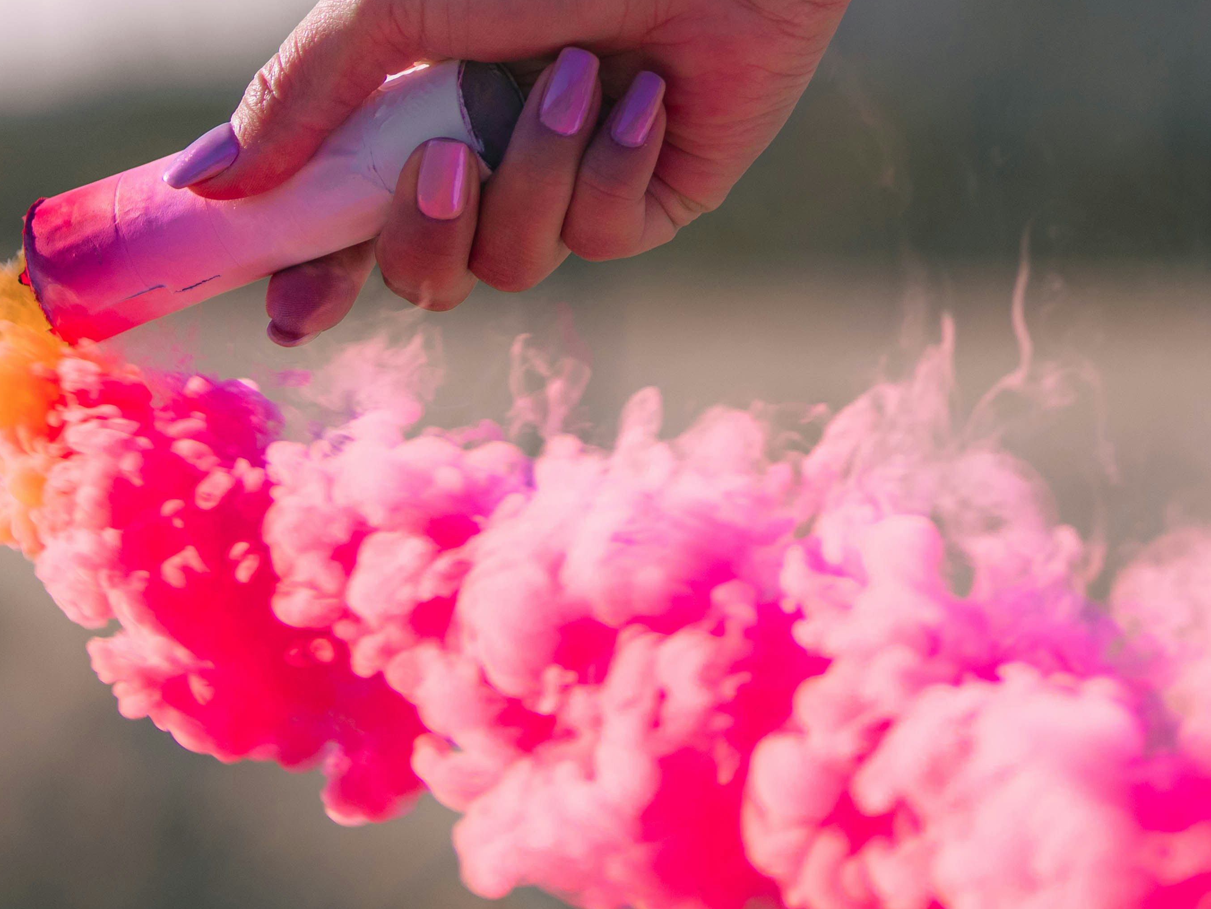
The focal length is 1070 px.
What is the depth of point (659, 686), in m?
0.205
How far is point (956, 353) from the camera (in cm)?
33.4
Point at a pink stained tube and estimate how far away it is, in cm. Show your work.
Pixel: (259, 235)
Edge pixels: (39, 295), (520, 98)
Size in the image = √((520 − 39)² + (295 − 98)²) = 520 px
Real size ≈ 11.0 cm
Depth = focal length × real size ÷ size in the image = 1070 × 11.0 ÷ 520 = 22.6 cm
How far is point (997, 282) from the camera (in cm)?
33.9
